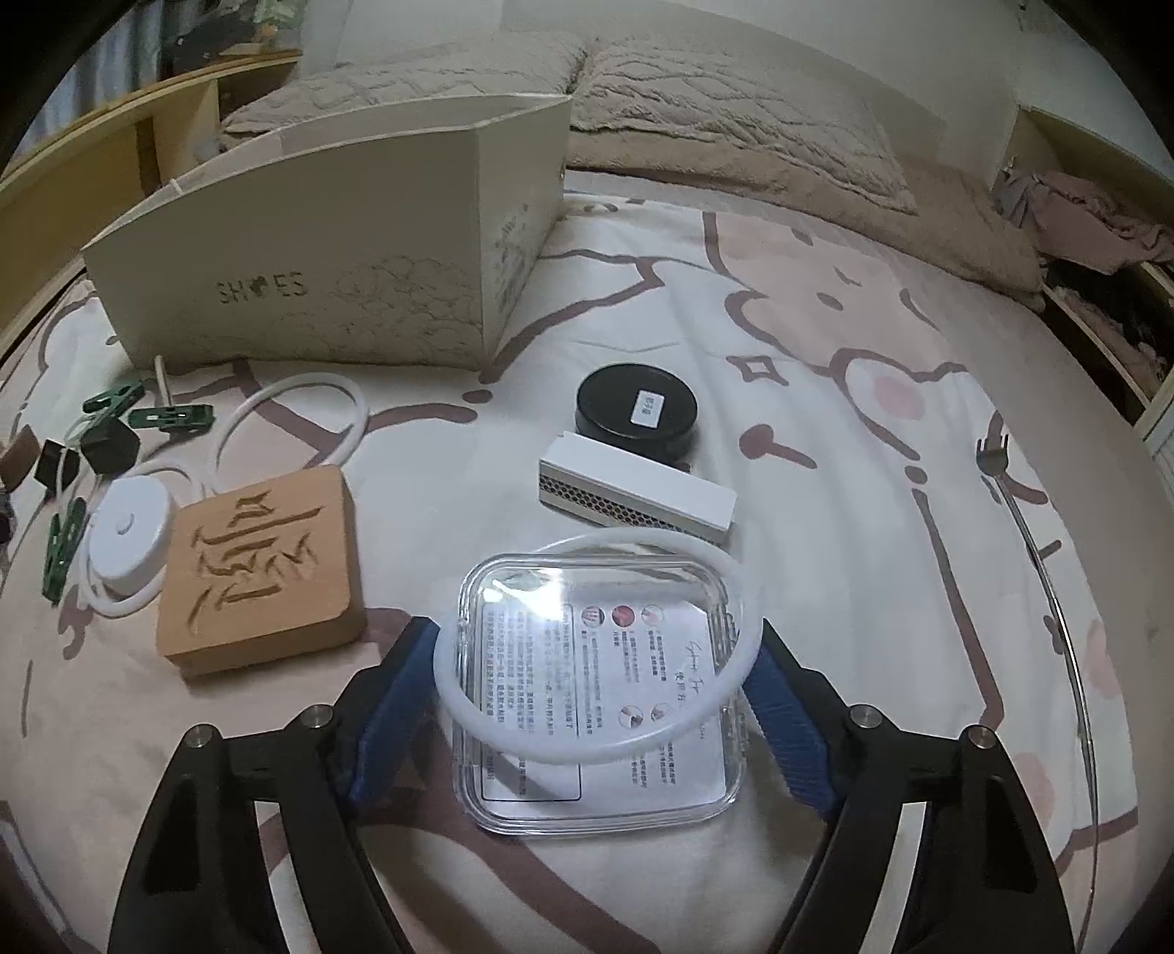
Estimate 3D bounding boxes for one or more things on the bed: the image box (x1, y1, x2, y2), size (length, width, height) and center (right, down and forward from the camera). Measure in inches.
1. white rectangular box: [539, 432, 737, 545]; [2.4, 0.8, 0.7]; [0.6, 0.3, 5.8] in

